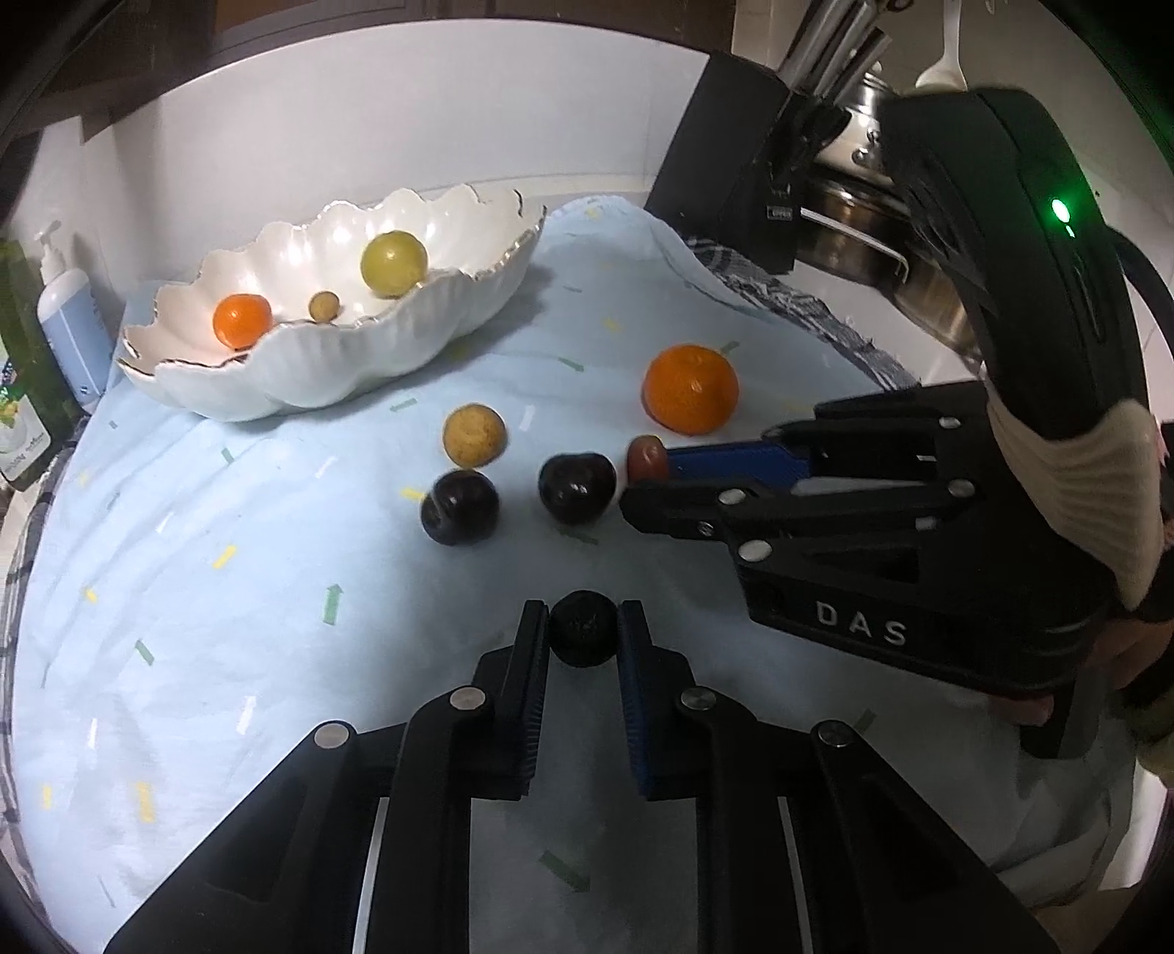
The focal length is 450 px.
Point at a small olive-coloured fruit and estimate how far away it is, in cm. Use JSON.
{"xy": [475, 428], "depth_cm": 17.4}
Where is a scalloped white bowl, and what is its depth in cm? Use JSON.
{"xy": [478, 240], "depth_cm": 28.3}
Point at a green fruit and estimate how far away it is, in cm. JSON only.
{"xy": [393, 263], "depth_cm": 25.1}
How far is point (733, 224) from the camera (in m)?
0.351
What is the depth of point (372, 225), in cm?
30.3
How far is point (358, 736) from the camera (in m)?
0.067
